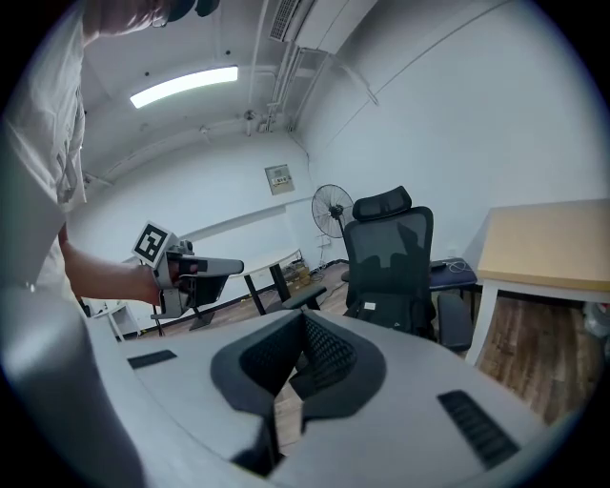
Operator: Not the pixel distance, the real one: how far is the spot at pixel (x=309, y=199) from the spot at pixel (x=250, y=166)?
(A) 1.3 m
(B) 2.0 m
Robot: (A)
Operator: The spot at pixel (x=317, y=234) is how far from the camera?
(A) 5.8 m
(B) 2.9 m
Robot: (B)
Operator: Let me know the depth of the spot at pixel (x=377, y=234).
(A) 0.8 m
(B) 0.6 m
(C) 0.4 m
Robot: (A)
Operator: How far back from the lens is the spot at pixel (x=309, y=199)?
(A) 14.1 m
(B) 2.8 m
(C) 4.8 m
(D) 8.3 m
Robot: (B)
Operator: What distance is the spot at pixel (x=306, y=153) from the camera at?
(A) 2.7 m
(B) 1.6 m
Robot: (A)
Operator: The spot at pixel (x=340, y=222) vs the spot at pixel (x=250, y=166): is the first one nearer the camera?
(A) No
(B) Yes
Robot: (B)
